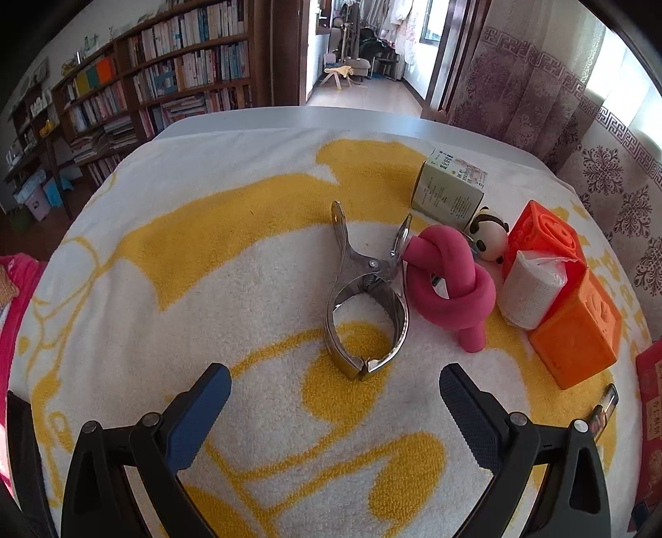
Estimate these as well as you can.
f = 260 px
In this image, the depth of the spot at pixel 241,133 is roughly 26.6 cm.
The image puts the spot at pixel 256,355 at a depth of 12.2 cm.
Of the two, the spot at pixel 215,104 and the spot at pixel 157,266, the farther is the spot at pixel 215,104.
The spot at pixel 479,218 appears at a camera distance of 16.9 cm.
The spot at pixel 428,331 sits 13.7 cm from the camera.
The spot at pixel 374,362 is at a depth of 10.8 cm.
